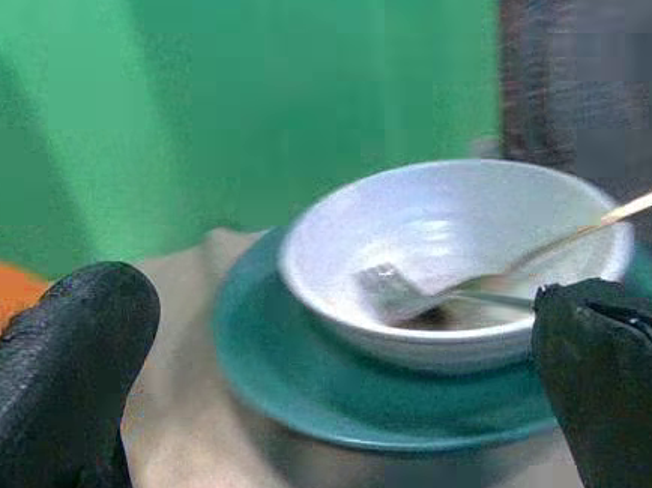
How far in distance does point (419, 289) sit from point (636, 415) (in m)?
0.24

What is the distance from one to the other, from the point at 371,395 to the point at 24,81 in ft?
0.97

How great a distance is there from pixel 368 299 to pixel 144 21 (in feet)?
0.76

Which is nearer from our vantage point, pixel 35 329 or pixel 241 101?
pixel 35 329

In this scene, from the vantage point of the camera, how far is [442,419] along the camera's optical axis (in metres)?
0.25

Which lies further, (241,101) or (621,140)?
(621,140)

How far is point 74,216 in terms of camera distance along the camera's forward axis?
42.8cm

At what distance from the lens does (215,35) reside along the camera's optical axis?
1.302ft

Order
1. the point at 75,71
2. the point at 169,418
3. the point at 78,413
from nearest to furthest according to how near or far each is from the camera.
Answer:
the point at 78,413
the point at 169,418
the point at 75,71

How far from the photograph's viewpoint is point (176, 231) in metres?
0.45

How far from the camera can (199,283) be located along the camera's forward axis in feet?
1.33

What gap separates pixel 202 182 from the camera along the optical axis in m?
0.44

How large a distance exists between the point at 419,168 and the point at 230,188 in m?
0.15

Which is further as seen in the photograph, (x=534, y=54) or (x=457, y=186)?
(x=534, y=54)

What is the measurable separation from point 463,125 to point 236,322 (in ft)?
0.82

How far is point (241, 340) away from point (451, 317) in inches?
4.05

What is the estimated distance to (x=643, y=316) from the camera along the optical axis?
7.8cm

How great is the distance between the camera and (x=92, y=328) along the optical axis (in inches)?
2.96

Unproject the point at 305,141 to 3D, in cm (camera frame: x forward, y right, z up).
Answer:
(44.1, -1.5, 7.3)

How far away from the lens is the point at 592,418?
0.09 meters

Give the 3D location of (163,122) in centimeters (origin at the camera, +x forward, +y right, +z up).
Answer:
(41.3, -11.2, 8.3)

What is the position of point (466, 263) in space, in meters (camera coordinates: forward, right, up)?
(0.319, 0.072, -0.010)

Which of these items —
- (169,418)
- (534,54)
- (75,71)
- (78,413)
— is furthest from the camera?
(534,54)
